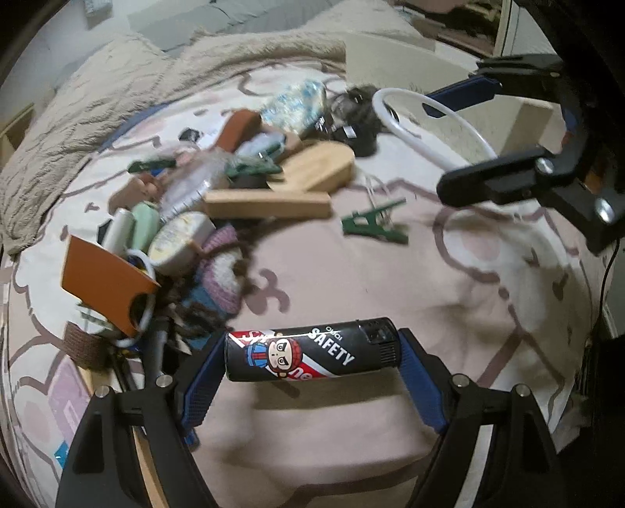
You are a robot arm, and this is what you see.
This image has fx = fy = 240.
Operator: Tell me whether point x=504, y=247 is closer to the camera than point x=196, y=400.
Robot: no
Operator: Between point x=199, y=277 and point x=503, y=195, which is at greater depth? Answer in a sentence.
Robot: I think point x=199, y=277.
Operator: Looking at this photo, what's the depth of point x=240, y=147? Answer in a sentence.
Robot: I'd estimate 204 millimeters.
